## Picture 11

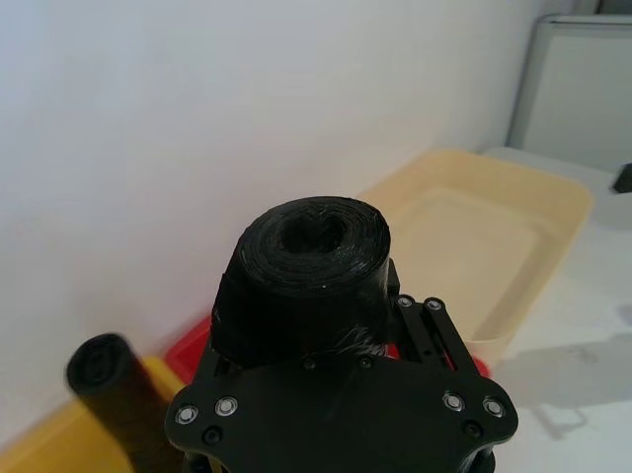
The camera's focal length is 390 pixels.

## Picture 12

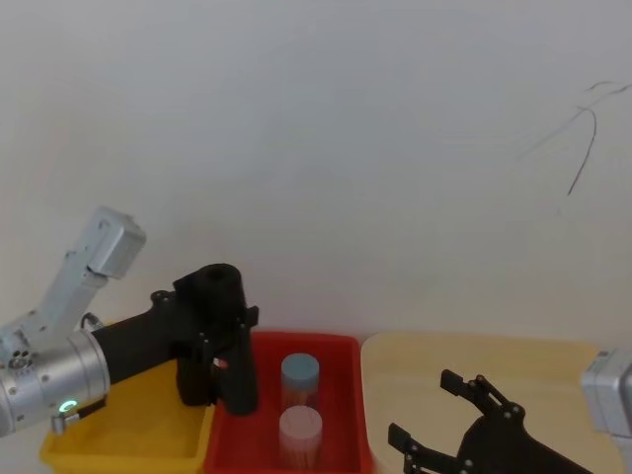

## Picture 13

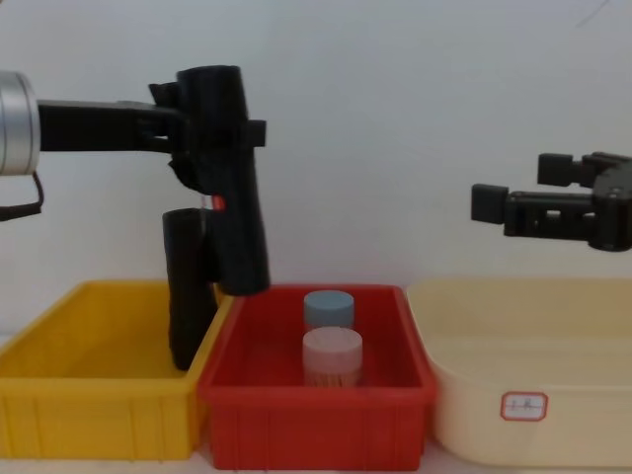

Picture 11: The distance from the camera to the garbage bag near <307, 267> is 0.119 m.
